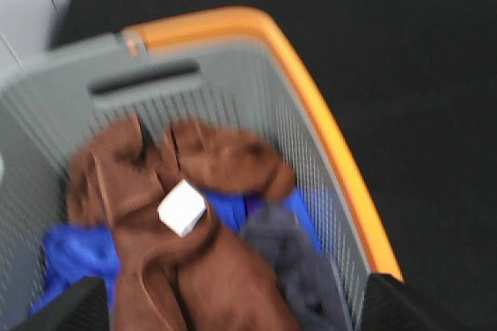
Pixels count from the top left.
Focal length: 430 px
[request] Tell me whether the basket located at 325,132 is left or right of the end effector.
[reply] Easy: right.
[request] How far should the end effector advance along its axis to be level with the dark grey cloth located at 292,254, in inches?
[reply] Around 8.9 in forward.
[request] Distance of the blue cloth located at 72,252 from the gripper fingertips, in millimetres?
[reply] I estimate 296 mm.
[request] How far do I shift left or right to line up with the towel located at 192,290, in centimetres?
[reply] From here, 2.9 cm to the left.
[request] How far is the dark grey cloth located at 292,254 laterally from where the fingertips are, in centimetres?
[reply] 5.3 cm to the right, approximately.
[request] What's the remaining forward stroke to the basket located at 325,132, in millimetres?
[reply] 174 mm ahead.
